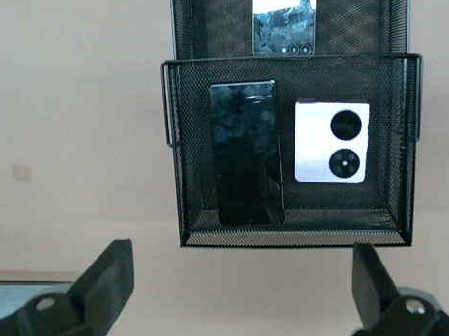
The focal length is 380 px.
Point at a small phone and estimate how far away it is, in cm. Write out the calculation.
Pixel: (243, 107)
Endpoints: (242, 83), (251, 224)
Apparent size = √((251 - 242)² + (224 - 83)²) = 141 px
Physical size ≈ 15.8 cm
Depth = focal length × physical size / apparent size = 380 × 15.8 / 141 = 42.6 cm
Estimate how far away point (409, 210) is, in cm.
38.6
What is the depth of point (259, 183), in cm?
40.7
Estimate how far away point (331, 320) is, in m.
0.572
